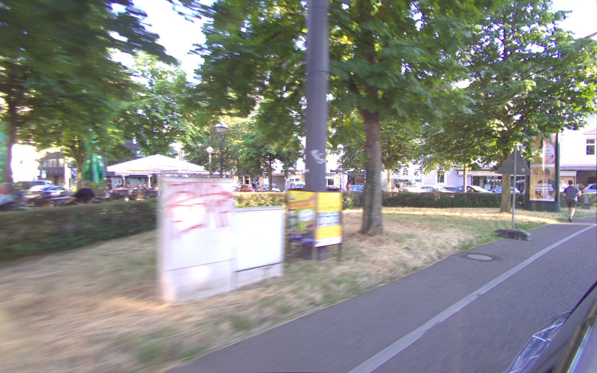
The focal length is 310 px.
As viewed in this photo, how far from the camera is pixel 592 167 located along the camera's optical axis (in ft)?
123

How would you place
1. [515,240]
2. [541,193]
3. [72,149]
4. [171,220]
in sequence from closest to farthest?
[171,220]
[515,240]
[541,193]
[72,149]

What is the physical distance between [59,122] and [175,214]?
39.0 feet

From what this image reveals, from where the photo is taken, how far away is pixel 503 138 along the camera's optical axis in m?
13.5

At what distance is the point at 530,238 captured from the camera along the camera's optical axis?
8.30 meters

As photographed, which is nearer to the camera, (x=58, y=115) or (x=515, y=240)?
(x=515, y=240)

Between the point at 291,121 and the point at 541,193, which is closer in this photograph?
the point at 541,193

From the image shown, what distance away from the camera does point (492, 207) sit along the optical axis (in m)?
16.2

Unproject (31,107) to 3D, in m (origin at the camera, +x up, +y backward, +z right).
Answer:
(2.28, -9.67, -8.24)

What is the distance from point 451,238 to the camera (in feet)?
25.4

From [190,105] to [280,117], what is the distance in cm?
328

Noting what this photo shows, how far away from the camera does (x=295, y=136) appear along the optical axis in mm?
24781

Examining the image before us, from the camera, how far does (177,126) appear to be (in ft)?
72.2

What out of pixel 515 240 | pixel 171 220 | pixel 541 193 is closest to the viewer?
pixel 171 220

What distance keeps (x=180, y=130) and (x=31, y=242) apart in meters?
18.1

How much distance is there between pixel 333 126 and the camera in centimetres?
1332

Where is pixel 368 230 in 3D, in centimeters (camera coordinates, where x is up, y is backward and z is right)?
(-104, -708, 169)

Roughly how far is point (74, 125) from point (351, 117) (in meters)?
9.77

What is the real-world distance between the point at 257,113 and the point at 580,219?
46.2ft

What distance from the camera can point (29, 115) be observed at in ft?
33.1

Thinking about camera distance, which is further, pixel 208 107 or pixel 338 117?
pixel 338 117

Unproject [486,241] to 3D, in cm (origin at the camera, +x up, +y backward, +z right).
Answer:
(-142, -777, 484)

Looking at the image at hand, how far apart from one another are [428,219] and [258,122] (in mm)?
6475
